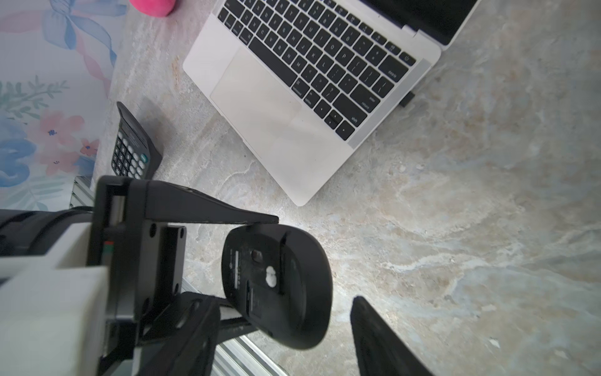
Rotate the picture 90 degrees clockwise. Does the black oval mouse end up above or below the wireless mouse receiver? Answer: above
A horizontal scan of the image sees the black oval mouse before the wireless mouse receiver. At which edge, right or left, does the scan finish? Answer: right
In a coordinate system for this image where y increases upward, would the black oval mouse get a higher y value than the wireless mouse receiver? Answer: no
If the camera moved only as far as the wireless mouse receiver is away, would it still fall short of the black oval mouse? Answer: no
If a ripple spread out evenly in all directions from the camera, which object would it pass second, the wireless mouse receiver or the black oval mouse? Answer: the wireless mouse receiver
